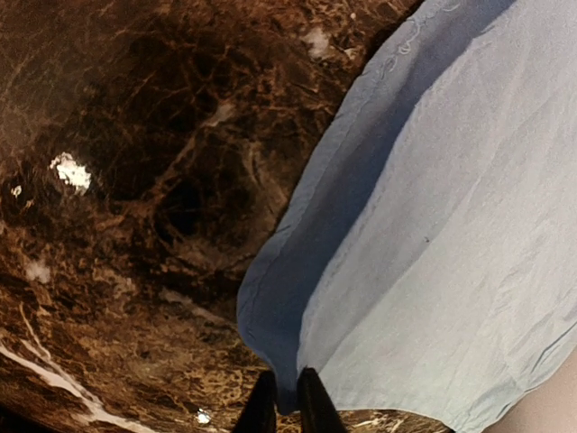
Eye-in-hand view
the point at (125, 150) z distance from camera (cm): 7.0
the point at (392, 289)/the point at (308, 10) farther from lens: point at (392, 289)
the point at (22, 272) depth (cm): 7.1
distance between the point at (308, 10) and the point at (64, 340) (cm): 12.9
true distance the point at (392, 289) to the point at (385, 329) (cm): 2.4
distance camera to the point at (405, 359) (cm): 14.8
